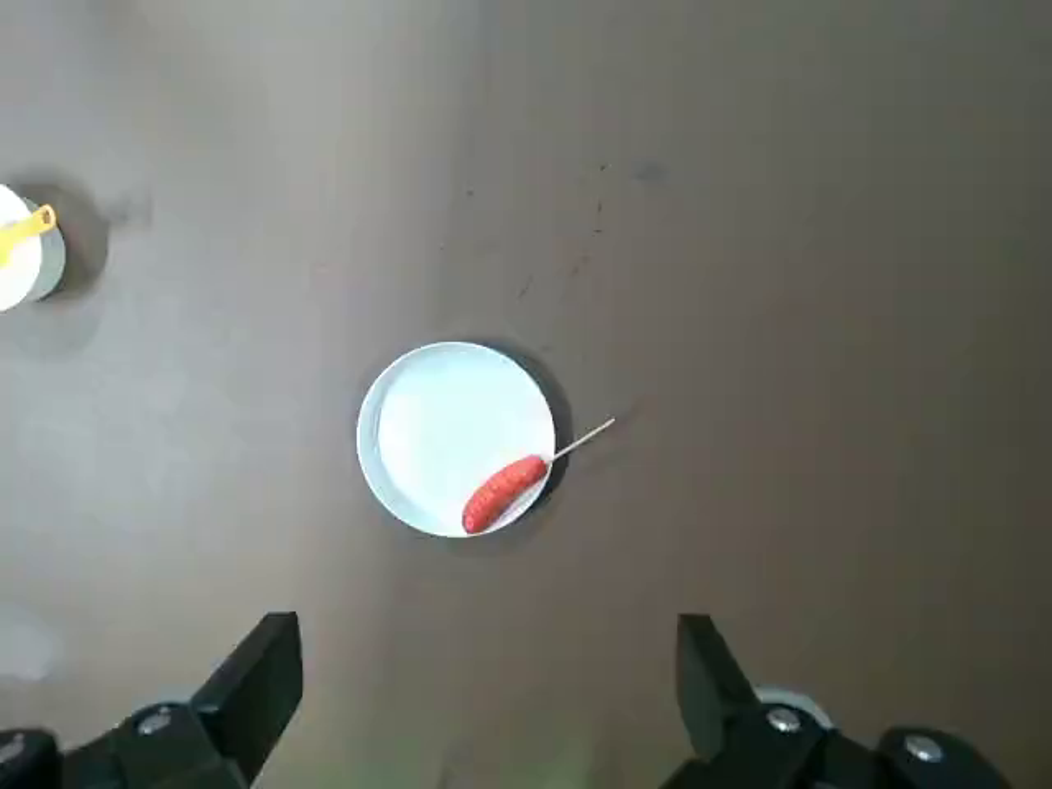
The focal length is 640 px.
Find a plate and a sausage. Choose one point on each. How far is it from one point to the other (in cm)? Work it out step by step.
Plate: pixel (454, 411), depth ≈ 59.4 cm
Sausage: pixel (520, 475), depth ≈ 57.6 cm
Difference across the image ≈ 8.4 cm
Depth difference = 59.4 - 57.6 = 1.8 cm
Total distance = √(difference across the image² + depth difference²) = √(8.4² + 1.8²) = 8.6 cm
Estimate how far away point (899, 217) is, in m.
0.562
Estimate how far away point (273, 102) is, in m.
0.570
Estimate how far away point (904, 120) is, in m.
0.552
